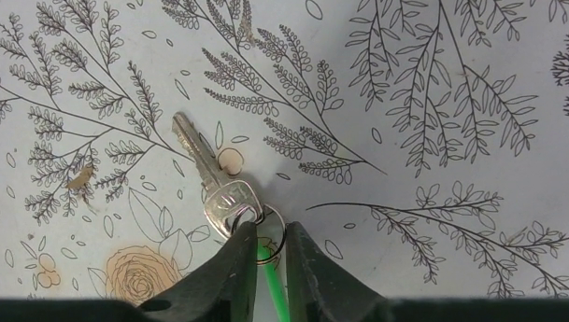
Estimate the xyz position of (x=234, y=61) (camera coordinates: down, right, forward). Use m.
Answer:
(-0.036, -0.018, 0.148)

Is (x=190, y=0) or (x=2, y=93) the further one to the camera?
(x=2, y=93)

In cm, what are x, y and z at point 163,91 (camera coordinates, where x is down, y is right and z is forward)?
(-2.7, -4.7, 15.6)

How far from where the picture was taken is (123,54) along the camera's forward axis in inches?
6.21

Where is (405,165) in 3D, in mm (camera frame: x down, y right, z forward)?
(2, 41, 139)

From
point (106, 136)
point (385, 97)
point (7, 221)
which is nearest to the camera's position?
point (385, 97)

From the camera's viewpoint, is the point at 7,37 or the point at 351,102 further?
the point at 7,37

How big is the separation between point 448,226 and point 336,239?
3.9 centimetres

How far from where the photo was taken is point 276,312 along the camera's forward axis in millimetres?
158

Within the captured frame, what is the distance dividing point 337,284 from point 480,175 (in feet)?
0.24

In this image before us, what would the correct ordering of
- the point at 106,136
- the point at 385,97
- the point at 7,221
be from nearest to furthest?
1. the point at 385,97
2. the point at 106,136
3. the point at 7,221

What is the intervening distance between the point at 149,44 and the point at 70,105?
0.149 ft

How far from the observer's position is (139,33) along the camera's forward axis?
0.15 m

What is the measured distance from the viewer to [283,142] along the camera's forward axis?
0.15 metres

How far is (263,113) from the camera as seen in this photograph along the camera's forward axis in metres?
0.15

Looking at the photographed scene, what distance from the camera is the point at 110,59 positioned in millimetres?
159

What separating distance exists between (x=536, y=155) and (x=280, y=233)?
0.09 metres

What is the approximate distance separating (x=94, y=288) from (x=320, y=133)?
0.13m

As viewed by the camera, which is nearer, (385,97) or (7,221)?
(385,97)

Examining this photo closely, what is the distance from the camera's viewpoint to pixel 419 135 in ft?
0.45

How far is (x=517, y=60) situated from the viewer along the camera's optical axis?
0.415 feet

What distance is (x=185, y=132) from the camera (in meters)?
0.16

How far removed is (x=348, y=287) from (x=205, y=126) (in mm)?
91
